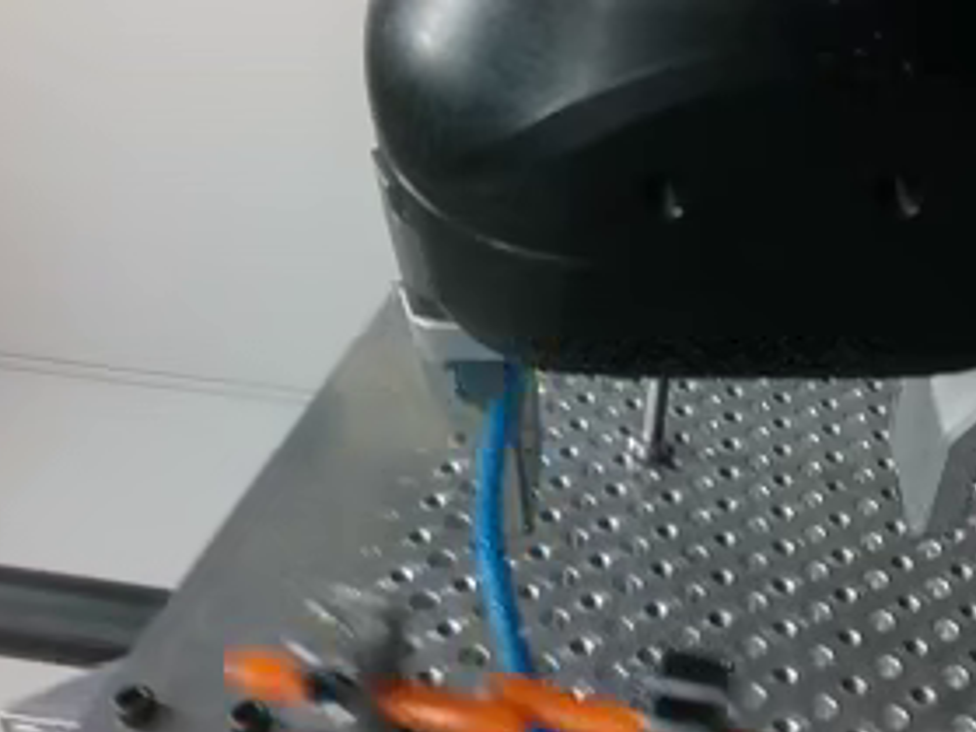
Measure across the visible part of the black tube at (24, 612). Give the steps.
True size ≈ 2.9 cm
Endpoints: (18, 658), (30, 571)
Size in the image = √((30 - 18)² + (658 - 571)²) = 88 px
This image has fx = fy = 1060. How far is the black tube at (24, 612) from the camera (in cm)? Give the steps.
Depth = focal length · true size / size in the image = 1060 · 2.9 / 88 = 34.9 cm
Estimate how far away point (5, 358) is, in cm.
166.9
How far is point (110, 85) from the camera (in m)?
1.384
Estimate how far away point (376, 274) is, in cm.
150.0
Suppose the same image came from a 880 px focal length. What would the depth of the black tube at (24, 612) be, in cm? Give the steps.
Depth = focal length · true size / size in the image = 880 · 2.9 / 88 = 29.0 cm
